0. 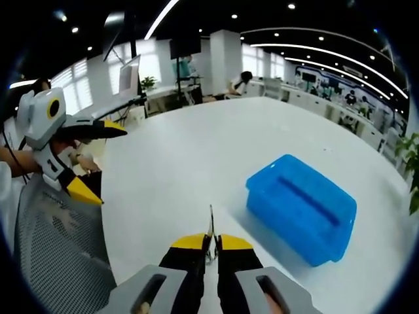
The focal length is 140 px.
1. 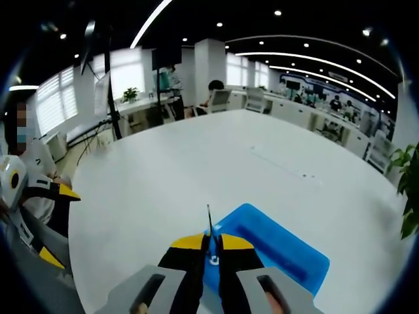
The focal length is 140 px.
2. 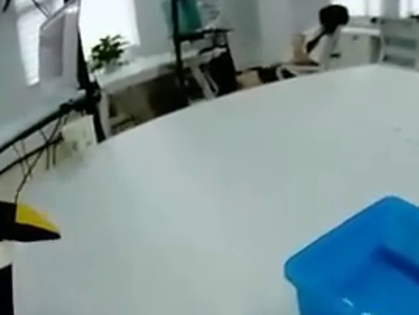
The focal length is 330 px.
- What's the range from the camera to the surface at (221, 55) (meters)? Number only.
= 2.555
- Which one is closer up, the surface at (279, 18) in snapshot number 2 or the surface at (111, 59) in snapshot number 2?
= surface at (111, 59) in snapshot number 2
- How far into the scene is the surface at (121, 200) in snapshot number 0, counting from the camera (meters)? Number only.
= 0.220
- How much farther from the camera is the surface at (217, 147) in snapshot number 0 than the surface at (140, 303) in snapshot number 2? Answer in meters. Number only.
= 0.085
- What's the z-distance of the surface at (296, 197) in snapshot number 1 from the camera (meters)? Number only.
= 0.270
